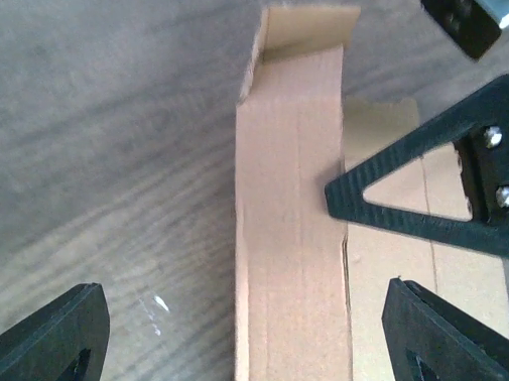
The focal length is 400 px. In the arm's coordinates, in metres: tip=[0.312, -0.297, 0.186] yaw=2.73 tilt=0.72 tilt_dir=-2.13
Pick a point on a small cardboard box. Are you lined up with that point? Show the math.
Small cardboard box: pixel (314, 273)
Spot straight below the gripper: (212, 285)
Error right in the image ~ 0.037 m
Error up in the image ~ 0.007 m
Image right, in the arm's axes = (cos(yaw), sin(yaw)) = (cos(2.73), sin(2.73)) = (-0.916, 0.400)
Image up, in the arm's axes = (-sin(yaw), cos(yaw)) = (-0.400, -0.916)
Move = error right * image right + error up * image up = 0.037 * (-0.916, 0.400) + 0.007 * (-0.400, -0.916) = (-0.037, 0.008) m
Target = tip + move = (0.312, -0.297) + (-0.037, 0.008) = (0.275, -0.289) m
Length of the move = sqrt((-0.037)**2 + 0.008**2) = 0.038 m
Lined up (within 0.02 m)? 0.038 >= 0.02, so no
